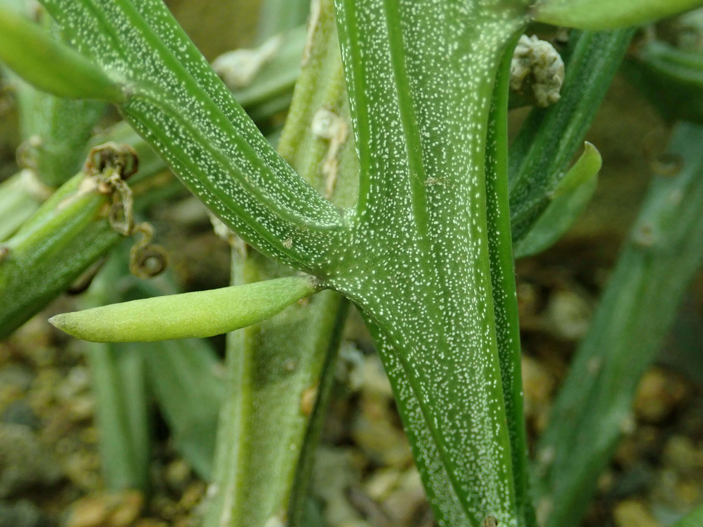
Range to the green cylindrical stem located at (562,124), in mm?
114
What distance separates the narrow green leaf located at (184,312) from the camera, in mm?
94
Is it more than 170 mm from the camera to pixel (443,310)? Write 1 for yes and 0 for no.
0
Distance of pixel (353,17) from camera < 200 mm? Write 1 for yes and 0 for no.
1
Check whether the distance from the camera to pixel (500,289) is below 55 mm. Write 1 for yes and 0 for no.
0
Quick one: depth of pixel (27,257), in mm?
110
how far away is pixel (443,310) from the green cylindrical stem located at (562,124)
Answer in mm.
29
